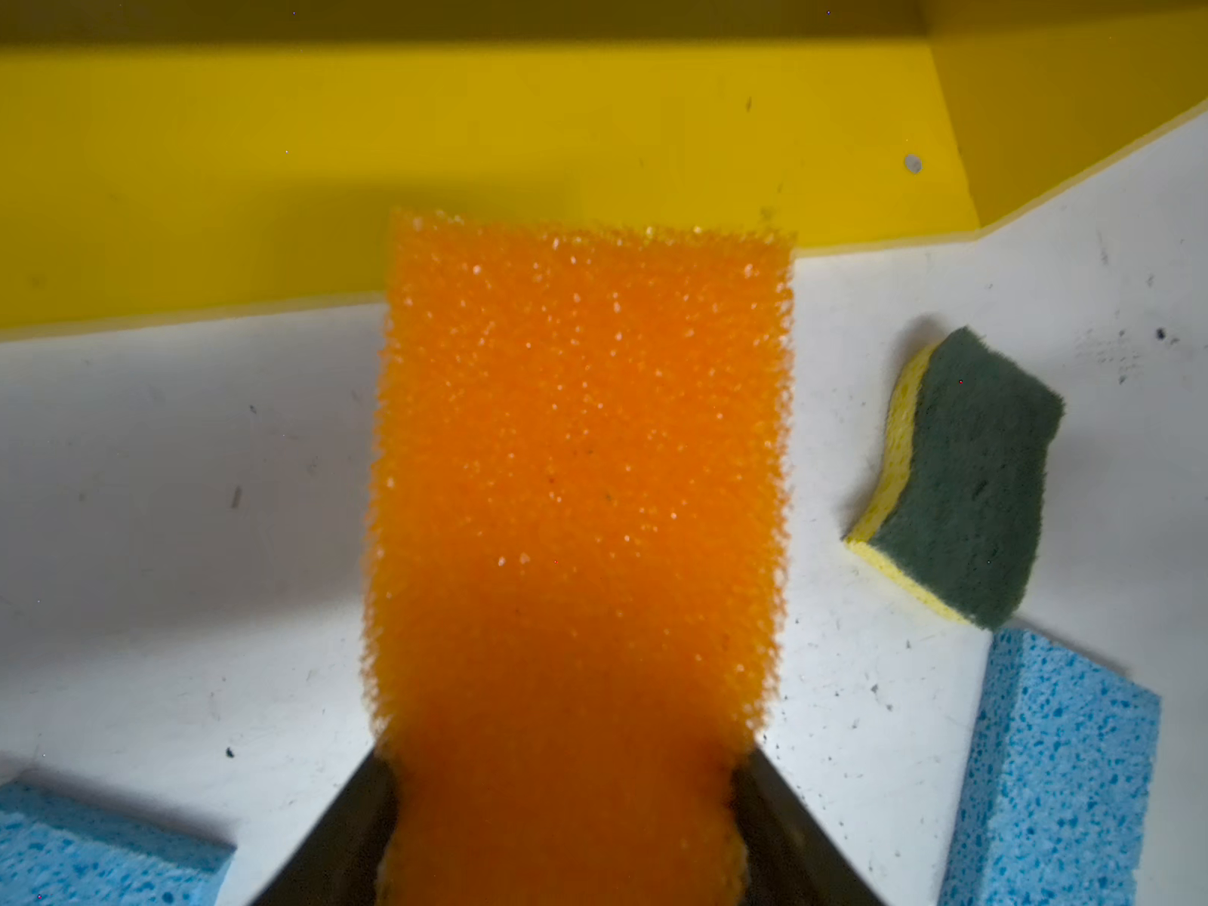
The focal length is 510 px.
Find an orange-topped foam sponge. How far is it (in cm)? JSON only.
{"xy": [576, 555], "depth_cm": 7.6}
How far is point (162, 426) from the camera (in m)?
0.193
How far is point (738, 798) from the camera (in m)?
0.076
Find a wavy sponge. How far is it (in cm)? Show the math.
Position in the image: (949, 530)
Edge pixels: (923, 601), (1002, 356)
Size in the image = sqrt((1002 - 923)^2 + (601 - 356)^2) = 257 px
Real size ≈ 11.3 cm
Depth = focal length * real size / size in the image = 510 * 11.3 / 257 = 22.4 cm
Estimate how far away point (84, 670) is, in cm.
17.7
